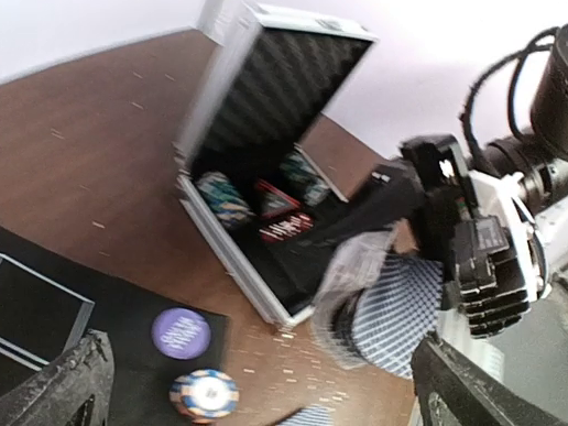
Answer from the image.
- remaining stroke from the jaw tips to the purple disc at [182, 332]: 6.0 inches.
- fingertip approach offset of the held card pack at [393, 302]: 2.0 inches.
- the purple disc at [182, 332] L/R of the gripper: Left.
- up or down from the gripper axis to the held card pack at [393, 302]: Down.
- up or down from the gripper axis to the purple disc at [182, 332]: Down.
